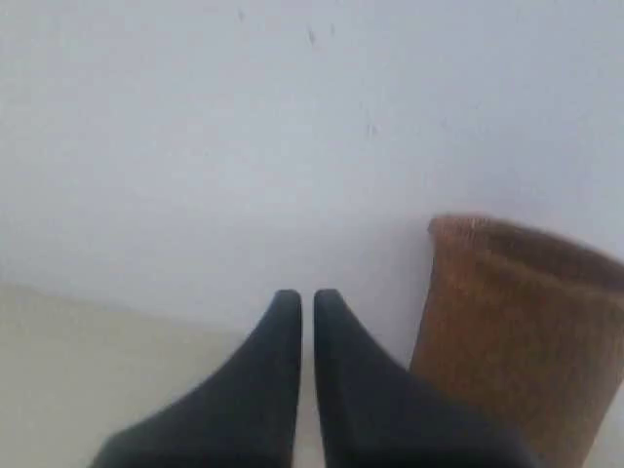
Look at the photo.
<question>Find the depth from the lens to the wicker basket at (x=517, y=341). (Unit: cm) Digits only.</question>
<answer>47.6</answer>
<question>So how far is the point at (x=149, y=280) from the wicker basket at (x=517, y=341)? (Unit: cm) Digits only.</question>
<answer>49.9</answer>
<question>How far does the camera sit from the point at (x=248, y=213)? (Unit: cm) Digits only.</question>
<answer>68.7</answer>
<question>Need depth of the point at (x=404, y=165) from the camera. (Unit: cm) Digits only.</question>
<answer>66.9</answer>
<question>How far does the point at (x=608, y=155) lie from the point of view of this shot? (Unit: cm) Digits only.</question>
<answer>65.9</answer>
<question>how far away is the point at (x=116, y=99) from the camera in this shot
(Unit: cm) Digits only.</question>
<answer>65.7</answer>
